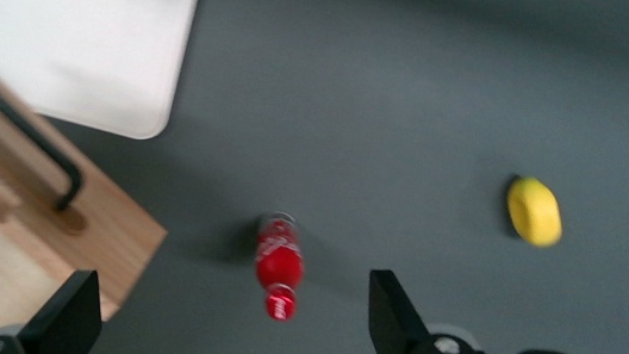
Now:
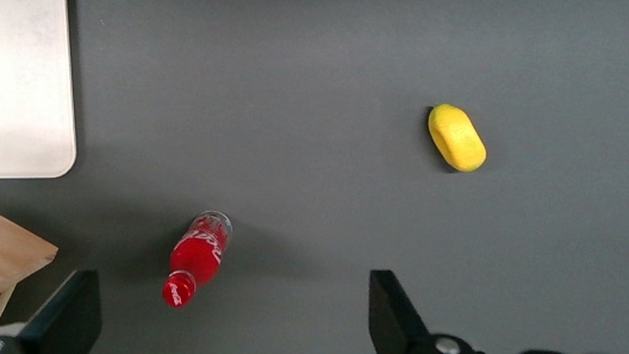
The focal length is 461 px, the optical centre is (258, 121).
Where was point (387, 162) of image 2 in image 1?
[459, 213]
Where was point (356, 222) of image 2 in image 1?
[413, 258]
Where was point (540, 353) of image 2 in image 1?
on the gripper
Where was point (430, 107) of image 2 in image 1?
[517, 176]
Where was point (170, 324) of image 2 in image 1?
[207, 306]
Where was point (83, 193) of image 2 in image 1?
[159, 161]
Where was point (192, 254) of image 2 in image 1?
[286, 265]
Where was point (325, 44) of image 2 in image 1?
[442, 89]
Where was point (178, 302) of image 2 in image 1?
[279, 315]
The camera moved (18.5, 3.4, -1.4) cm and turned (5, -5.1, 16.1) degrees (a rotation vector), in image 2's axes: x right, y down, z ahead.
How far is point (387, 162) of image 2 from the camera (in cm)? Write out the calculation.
In image 1: (459, 213)
Lens distortion: small
Without the rotation = (459, 213) rotated by (-5, 5.1, -16.1) degrees = (538, 191)
Disparity in x = 538 - 387 = 151 px
Pixels from centre = 538 - 258 = 280 px
Depth = (focal length * move right - pixels from centre * move ahead) / disparity = (461 * 18.5 - 280 * (-1.4)) / 151 = (8528.5 - (-392)) / 151 = 8920.5 / 151 = 59.1 cm
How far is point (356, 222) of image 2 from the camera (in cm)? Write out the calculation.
In image 1: (413, 258)
Lens distortion: small
Without the rotation = (413, 258) rotated by (-5, 5.1, -16.1) degrees = (505, 251)
Disparity in x = 505 - 356 = 149 px
Pixels from centre = 505 - 258 = 247 px
Depth = (focal length * move right - pixels from centre * move ahead) / disparity = (461 * 18.5 - 247 * (-1.4)) / 149 = (8528.5 - (-345.8)) / 149 = 8874.3 / 149 = 59.6 cm
